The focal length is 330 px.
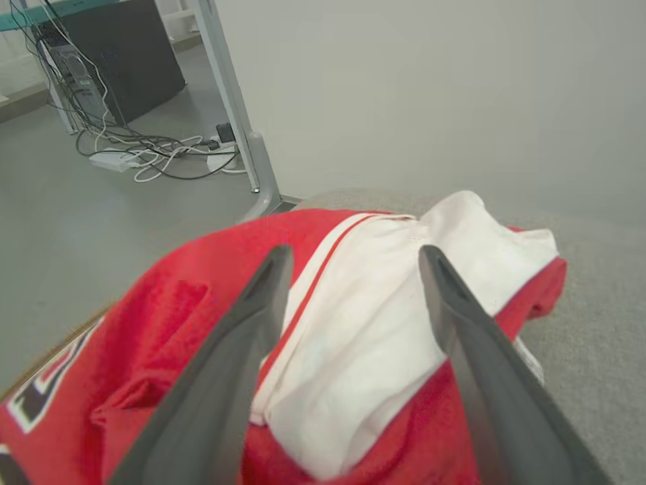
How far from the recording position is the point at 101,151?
1461mm

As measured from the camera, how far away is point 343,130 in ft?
2.08

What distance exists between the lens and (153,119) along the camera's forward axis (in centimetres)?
167.6

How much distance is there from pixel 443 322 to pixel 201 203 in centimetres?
108.1

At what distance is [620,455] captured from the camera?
0.12m

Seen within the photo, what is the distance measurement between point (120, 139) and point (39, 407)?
5.431ft

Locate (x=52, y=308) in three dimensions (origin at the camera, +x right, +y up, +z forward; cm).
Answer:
(-66.2, -16.3, 87.4)

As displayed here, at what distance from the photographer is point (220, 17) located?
0.62m

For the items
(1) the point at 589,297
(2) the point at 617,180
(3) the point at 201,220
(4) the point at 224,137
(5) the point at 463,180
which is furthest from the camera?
(4) the point at 224,137

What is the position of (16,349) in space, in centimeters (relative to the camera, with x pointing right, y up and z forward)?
(-69.3, -24.2, 80.4)

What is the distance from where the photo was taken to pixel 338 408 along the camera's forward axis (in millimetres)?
94

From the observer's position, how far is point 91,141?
1614mm

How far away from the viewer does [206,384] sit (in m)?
0.07

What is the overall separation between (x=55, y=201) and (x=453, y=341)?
1.57 meters

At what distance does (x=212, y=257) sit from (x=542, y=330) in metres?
0.18

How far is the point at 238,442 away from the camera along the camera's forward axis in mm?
67

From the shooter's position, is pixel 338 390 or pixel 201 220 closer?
pixel 338 390

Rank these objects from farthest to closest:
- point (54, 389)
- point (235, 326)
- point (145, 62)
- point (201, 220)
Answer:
point (145, 62) > point (201, 220) > point (54, 389) > point (235, 326)

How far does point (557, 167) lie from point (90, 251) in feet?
3.83

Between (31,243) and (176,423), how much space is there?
1367 millimetres

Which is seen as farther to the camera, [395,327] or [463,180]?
[463,180]

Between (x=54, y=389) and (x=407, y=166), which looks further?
(x=407, y=166)

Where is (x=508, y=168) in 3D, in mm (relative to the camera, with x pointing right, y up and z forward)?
(305, 121, 504)
